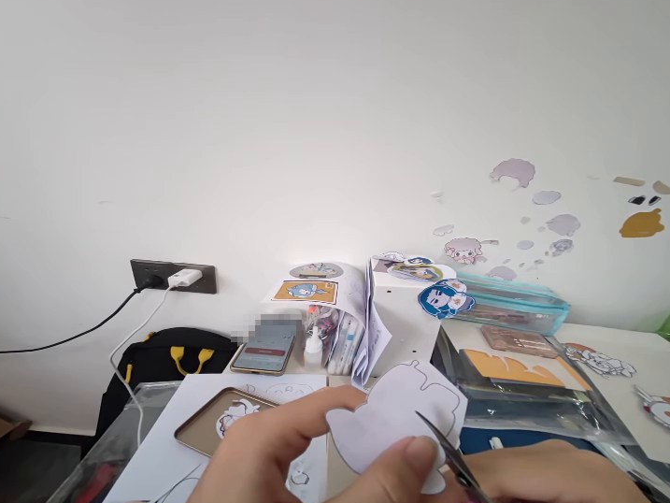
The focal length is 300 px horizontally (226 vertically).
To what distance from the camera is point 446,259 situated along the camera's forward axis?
0.563 m

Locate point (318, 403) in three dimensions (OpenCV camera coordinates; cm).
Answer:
(-0.6, 7.6, 10.4)

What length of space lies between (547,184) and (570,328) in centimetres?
36.6

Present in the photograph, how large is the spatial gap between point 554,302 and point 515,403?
26.1 cm

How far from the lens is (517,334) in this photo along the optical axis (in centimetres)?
47.5

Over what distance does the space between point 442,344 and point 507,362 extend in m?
0.092

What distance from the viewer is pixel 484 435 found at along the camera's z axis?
1.126 ft

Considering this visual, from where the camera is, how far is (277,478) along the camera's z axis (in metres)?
0.084

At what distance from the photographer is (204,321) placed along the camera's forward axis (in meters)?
0.667

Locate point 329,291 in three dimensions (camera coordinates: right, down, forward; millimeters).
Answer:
(-9, 79, 429)

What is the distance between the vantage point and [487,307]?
1.662 ft

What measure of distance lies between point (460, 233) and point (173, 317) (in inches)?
26.20

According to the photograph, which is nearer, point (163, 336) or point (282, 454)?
point (282, 454)

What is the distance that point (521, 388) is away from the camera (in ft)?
1.197

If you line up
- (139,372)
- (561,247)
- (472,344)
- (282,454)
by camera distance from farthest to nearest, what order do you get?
(139,372) → (561,247) → (472,344) → (282,454)

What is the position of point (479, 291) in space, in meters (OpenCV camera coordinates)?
(0.251, 0.094, 0.515)

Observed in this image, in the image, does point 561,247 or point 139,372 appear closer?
point 561,247

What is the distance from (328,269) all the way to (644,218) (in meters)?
0.557

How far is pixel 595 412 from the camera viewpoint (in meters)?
0.356

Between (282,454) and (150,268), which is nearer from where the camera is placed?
(282,454)

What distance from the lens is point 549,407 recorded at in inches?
13.66

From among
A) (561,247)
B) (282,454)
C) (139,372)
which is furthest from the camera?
(139,372)

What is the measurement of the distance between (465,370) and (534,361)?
0.115m
